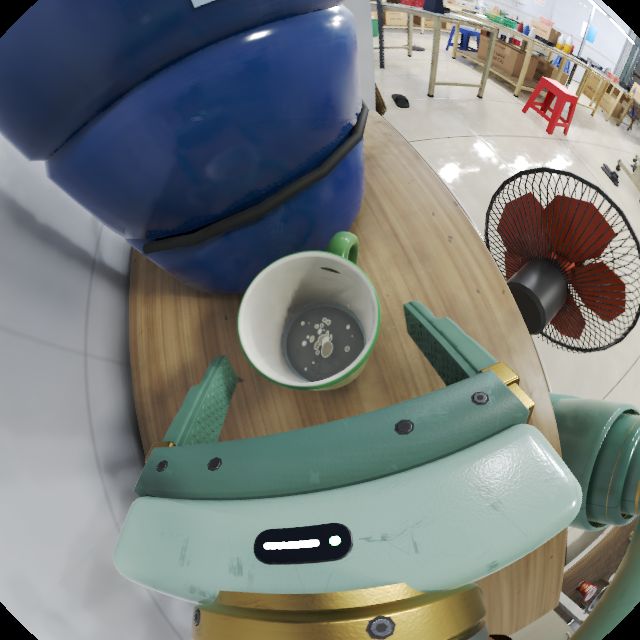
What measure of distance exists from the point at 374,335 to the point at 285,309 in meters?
0.090

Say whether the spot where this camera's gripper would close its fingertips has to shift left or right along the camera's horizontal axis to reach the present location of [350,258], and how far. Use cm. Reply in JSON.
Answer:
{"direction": "right", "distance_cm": 2.6}

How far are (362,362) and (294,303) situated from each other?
0.093m

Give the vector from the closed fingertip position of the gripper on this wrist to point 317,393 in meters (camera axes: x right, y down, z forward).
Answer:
(0.000, 0.049, 0.064)

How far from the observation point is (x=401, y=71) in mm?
1579

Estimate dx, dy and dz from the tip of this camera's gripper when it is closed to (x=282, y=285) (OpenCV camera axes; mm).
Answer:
(-23, -38, 18)

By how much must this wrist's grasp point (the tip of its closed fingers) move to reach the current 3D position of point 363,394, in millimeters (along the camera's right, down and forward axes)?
(40, 49, 58)

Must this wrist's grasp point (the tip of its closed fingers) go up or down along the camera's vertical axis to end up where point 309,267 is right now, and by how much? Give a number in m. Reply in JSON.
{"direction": "up", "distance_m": 0.048}

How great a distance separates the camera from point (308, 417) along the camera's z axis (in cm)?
21.1

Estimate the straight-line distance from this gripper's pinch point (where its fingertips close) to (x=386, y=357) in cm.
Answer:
9.0

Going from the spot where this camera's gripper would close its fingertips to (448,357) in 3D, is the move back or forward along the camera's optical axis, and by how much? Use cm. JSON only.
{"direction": "back", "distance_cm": 5.9}

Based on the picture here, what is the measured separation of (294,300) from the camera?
197 millimetres

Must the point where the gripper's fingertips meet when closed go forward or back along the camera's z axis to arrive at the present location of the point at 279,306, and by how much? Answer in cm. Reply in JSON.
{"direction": "forward", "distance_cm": 3.5}

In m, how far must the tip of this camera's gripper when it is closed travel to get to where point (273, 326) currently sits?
0.051

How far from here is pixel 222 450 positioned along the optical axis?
0.205 ft

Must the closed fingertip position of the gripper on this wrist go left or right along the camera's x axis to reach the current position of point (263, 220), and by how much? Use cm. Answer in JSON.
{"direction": "left", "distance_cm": 3.4}

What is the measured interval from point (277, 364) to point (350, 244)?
9.4 centimetres

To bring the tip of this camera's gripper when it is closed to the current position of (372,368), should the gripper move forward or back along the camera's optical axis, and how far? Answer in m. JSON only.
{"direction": "forward", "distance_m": 0.063}

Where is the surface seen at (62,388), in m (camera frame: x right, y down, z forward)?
(-0.252, 0.067, 0.154)

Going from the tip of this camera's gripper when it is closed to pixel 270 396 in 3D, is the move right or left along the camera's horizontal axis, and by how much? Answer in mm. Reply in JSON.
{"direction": "left", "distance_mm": 42}
